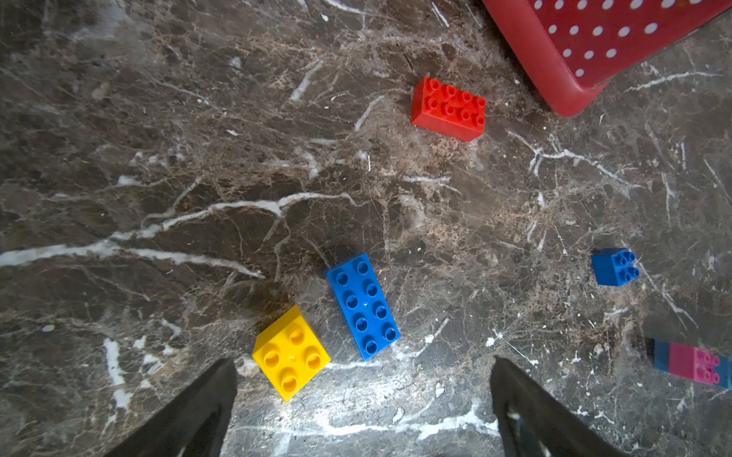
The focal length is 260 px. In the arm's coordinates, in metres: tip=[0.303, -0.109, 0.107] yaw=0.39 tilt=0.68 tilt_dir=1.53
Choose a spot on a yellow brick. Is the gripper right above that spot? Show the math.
Yellow brick: at (291, 356)
Where the gripper would land: (320, 321)
Gap right in the picture: about -0.023 m
Gap up in the picture: about -0.009 m
Picture right, in the arm's axes = (cos(yaw), sin(yaw)) = (cos(0.39), sin(0.39)) = (0.925, 0.380)
Picture up, in the arm's axes = (-sin(yaw), cos(yaw)) = (-0.380, 0.925)
Move = gap right * picture right + gap up * picture up = -0.023 * (0.925, 0.380) + (-0.009) * (-0.380, 0.925) = (-0.018, -0.017) m
New position = tip + move = (0.303, -0.109) + (-0.018, -0.017) = (0.285, -0.126) m
Length of the move = sqrt((-0.018)^2 + (-0.017)^2) = 0.025 m
Lined up (within 0.02 m)? 0.025 >= 0.02, so no
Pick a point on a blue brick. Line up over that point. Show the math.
Blue brick: at (352, 277)
Where the gripper would land: (320, 321)
Gap right in the picture: about 0.018 m
Gap up in the picture: about 0.030 m
Picture right, in the arm's axes = (cos(yaw), sin(yaw)) = (cos(0.39), sin(0.39)) = (0.925, 0.380)
Picture up, in the arm's axes = (-sin(yaw), cos(yaw)) = (-0.380, 0.925)
Move = gap right * picture right + gap up * picture up = 0.018 * (0.925, 0.380) + 0.030 * (-0.380, 0.925) = (0.005, 0.035) m
New position = tip + move = (0.303, -0.109) + (0.005, 0.035) = (0.308, -0.074) m
Length of the move = sqrt(0.005^2 + 0.035^2) = 0.035 m
Lined up before the move (within 0.02 m)? 0.035 >= 0.02, so no
